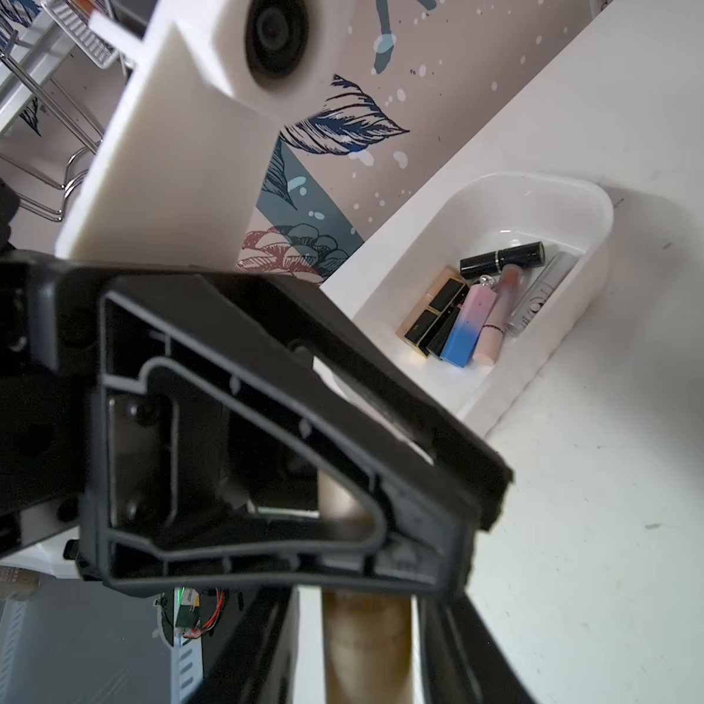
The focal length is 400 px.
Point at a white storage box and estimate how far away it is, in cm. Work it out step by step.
Position in the image: (511, 209)
Endpoints: (431, 219), (565, 335)
Size in the image = sqrt((565 - 431)**2 + (335 - 219)**2) = 177 px
Actual size ~ 16.4 cm
Distance = focal length * actual size / size in the image = 400 * 16.4 / 177 = 37.1 cm
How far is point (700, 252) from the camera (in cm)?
29.3
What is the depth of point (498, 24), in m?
0.528
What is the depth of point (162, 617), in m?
0.430
